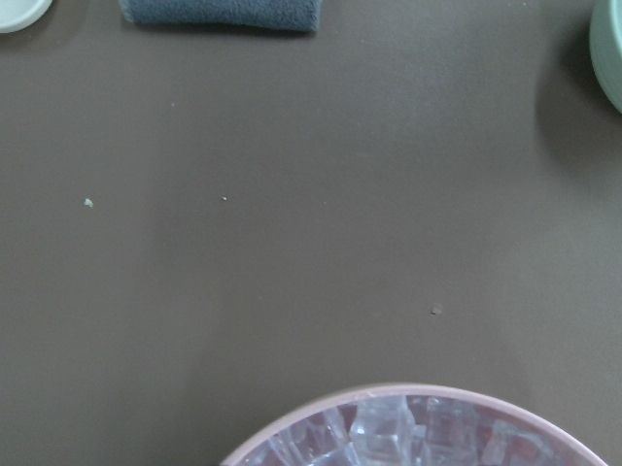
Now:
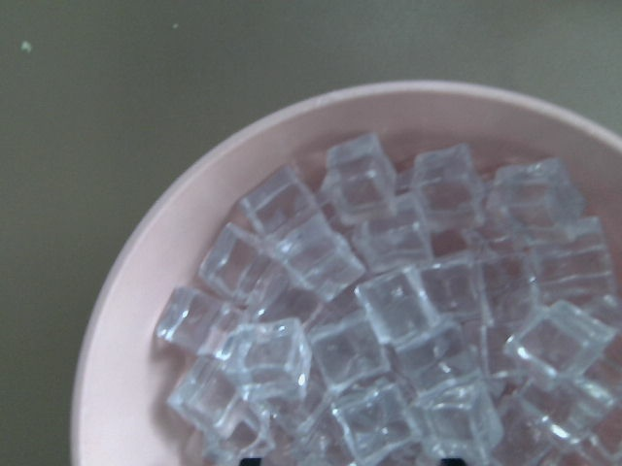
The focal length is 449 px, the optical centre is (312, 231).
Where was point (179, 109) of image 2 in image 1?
[223, 276]
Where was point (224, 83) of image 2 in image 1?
[265, 256]
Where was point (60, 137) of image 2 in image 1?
[115, 291]
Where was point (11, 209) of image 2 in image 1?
[67, 352]
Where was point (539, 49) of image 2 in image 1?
[545, 254]
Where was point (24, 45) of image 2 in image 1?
[87, 201]
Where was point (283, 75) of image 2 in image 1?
[317, 255]
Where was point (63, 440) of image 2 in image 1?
out of view
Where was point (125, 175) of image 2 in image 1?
[171, 332]
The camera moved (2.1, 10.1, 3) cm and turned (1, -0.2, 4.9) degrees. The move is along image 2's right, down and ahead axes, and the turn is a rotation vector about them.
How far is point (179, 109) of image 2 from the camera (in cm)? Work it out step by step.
Same point in image 1: (223, 276)
Lens distortion: small
Without the rotation = (223, 276) rotated by (-1, 0.2, -4.9) degrees = (229, 291)
Disparity in y = 291 - 109 = 182 px
Pixels from centre = 291 - 231 = 60 px
Depth = (focal length * move down - pixels from centre * move ahead) / disparity = (449 * 10.1 - 60 * 3) / 182 = (4534.9 - 180) / 182 = 4354.9 / 182 = 23.9 cm
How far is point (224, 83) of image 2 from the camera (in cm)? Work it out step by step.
Same point in image 1: (265, 256)
Lens distortion: small
Without the rotation = (265, 256) rotated by (-1, 0.2, -4.9) degrees = (269, 268)
Disparity in y = 268 - 83 = 185 px
Pixels from centre = 268 - 231 = 37 px
Depth = (focal length * move down - pixels from centre * move ahead) / disparity = (449 * 10.1 - 37 * 3) / 185 = (4534.9 - 111) / 185 = 4423.9 / 185 = 23.9 cm
